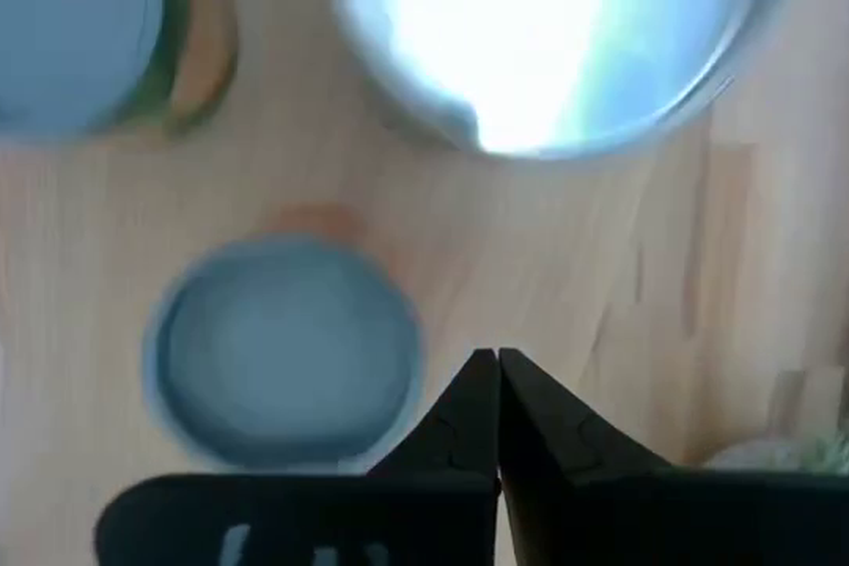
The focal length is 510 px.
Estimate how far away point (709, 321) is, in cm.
24.7
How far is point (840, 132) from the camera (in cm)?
23.3
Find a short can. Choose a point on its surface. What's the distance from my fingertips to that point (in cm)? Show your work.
Where the fingertips would meet: pixel (493, 371), depth ≈ 10.9 cm
Short can: pixel (285, 351), depth ≈ 17.1 cm
Forward = object depth - fingertip depth = 17.1 - 10.9 = 6.2 cm
Right of the fingertips ≈ -6.4 cm
Down from the fingertips ≈ 0.4 cm
Distance = √(forward² + right² + down²) = √(6.2² + (-6.4)² + 0.4²) = 8.9 cm
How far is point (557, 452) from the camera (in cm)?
6.4
